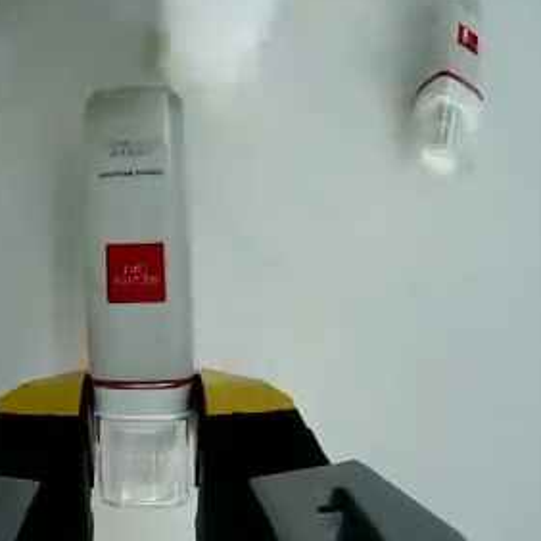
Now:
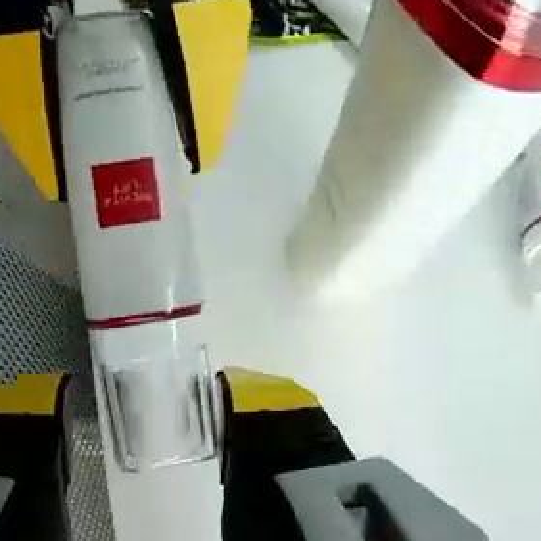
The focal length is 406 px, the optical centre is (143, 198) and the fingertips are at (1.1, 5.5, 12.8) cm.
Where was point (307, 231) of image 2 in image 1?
[159, 20]
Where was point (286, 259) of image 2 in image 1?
[149, 53]
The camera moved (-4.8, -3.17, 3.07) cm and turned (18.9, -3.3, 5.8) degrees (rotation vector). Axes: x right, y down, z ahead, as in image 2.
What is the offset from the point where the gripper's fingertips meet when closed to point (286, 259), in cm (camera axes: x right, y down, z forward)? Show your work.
Match in image 1: (149, 53)
Lens distortion: small
Without the rotation = (149, 53) rotated by (-18.9, 3.3, -5.8) degrees = (164, 191)
Disparity in x = 164 - 286 = -122 px
Pixels from centre = 164 - 143 = 21 px
Depth = (focal length · move right - pixels from centre · move ahead) / disparity = (406 · (-4.8) - 21 · 3.07) / (-122) = (-1948.8 - 64.47) / (-122) = -2013.27 / (-122) = 16.5 cm
Right of the camera ≈ 6.1 cm
Down from the camera ≈ 2.6 cm
From the fingertips = (right, down, depth) - fingertips = (6.1, 2.6, 16.5) - (1.1, 5.5, 12.8) = (5.0, -2.9, 3.7) cm
Is that point where the fingertips would close? no
